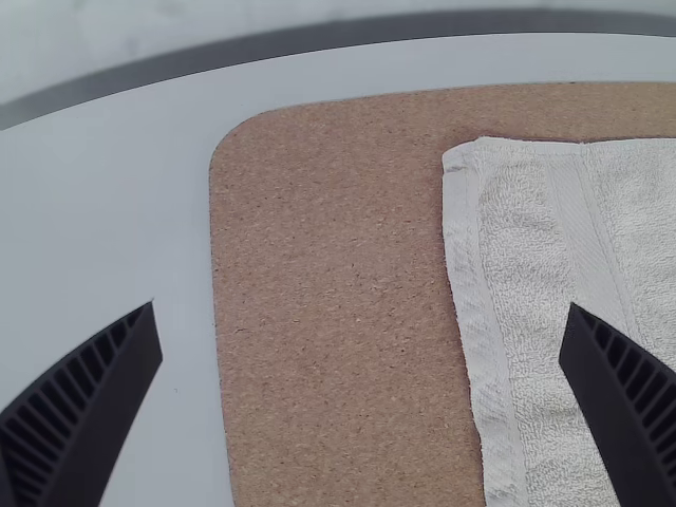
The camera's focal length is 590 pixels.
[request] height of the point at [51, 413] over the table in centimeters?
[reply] 16.6 cm.
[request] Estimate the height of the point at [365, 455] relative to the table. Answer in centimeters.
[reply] 0.0 cm.
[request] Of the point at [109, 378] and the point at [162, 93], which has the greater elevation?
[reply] The point at [109, 378].
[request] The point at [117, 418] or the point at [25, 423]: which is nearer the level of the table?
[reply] The point at [117, 418].
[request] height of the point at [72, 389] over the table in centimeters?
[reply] 15.9 cm.
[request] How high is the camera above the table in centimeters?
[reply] 25.1 cm.
